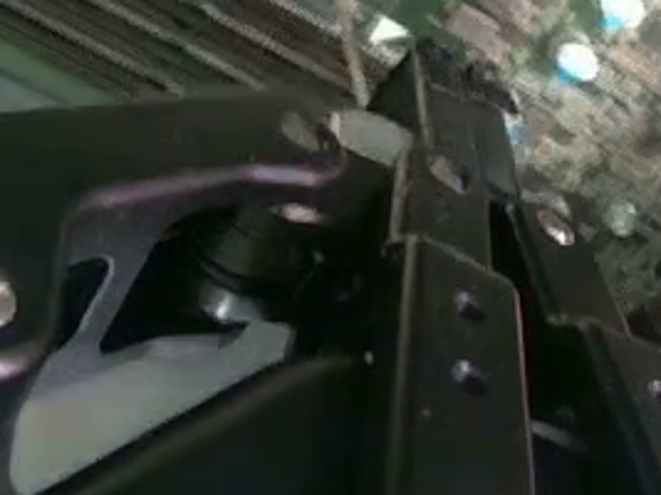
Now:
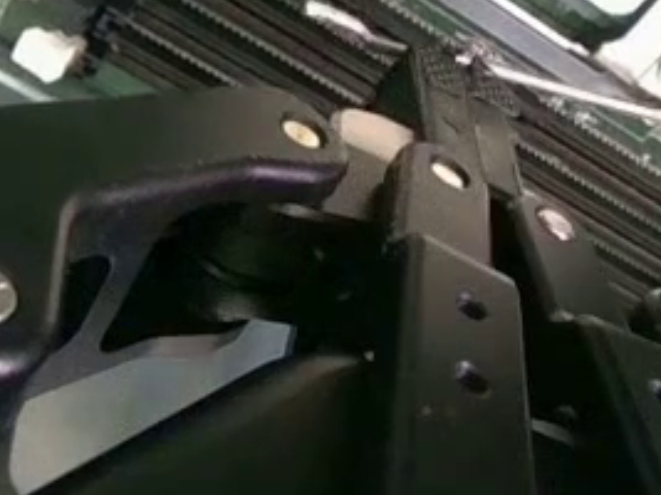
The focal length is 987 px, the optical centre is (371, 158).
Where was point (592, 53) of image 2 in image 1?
out of view
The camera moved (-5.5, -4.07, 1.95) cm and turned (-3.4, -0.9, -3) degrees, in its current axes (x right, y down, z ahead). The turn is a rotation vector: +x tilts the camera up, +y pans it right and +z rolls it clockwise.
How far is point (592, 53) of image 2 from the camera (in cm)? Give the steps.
Match in image 1: out of view, so can't triangulate
Estimated depth ≈ 17.0 cm
